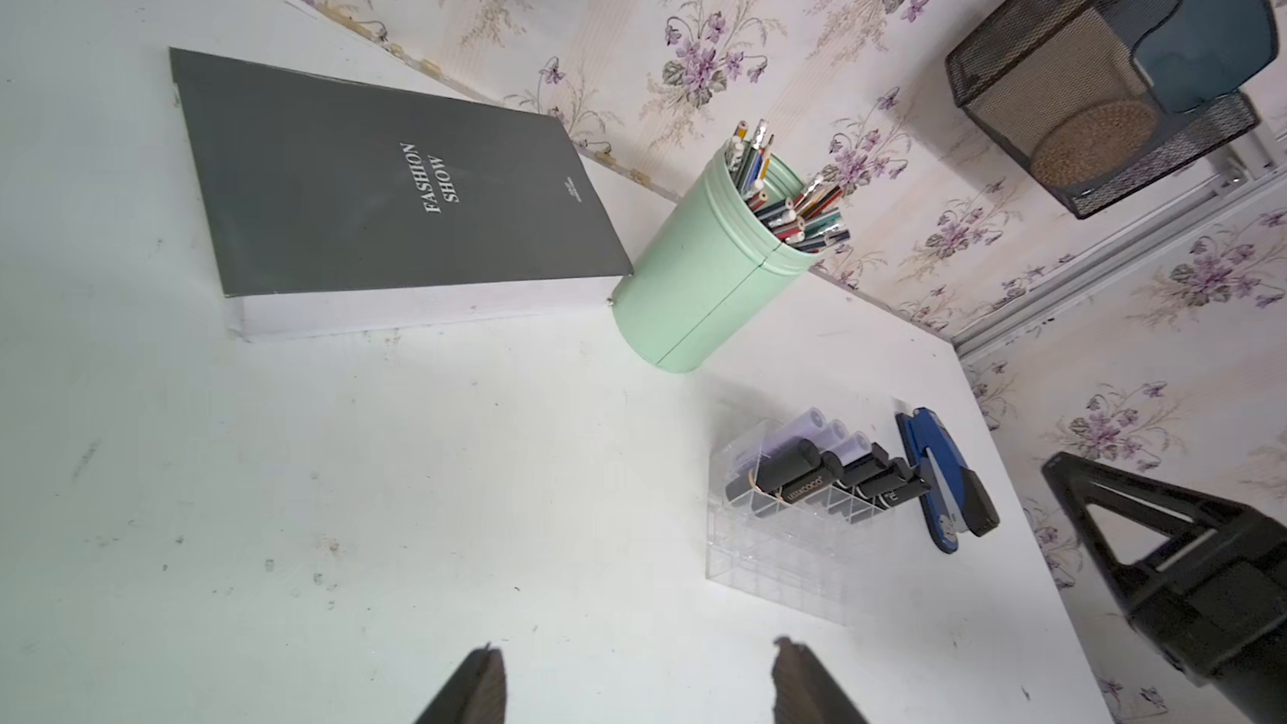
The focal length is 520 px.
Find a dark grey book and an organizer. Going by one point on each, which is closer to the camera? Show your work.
Dark grey book: at (395, 207), depth ≈ 33.3 cm
Organizer: at (783, 552), depth ≈ 41.9 cm
Compare the depths: 33.3 < 41.9
Answer: dark grey book
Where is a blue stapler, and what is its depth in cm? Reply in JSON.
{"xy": [956, 504], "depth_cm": 55.8}
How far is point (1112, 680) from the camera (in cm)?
66.7
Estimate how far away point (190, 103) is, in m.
0.292
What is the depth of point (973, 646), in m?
0.511
